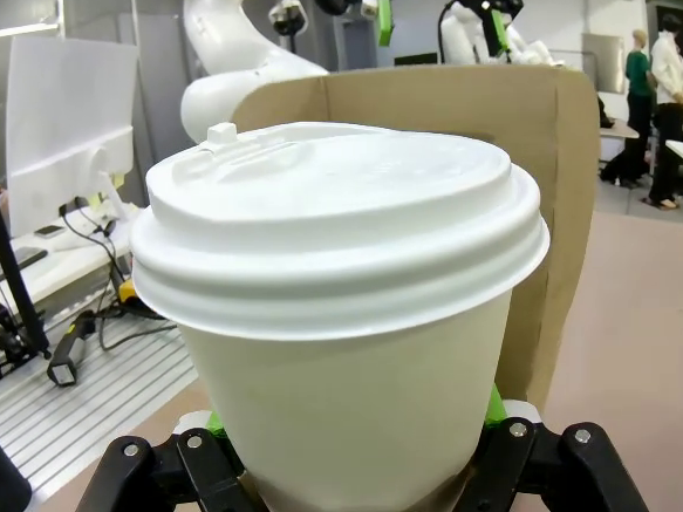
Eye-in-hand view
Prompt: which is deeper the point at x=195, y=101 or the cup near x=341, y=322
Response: The point at x=195, y=101 is farther.

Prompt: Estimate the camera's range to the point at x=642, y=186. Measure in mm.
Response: Depth: 3625 millimeters.

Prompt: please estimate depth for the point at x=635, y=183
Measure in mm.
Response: Its depth is about 3701 millimeters.

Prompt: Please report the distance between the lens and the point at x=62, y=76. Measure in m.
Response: The camera is 0.685 meters from the point at x=62, y=76.

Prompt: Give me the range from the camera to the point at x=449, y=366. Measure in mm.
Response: About 71 millimeters from the camera.

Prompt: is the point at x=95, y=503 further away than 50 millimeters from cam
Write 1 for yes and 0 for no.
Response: 1

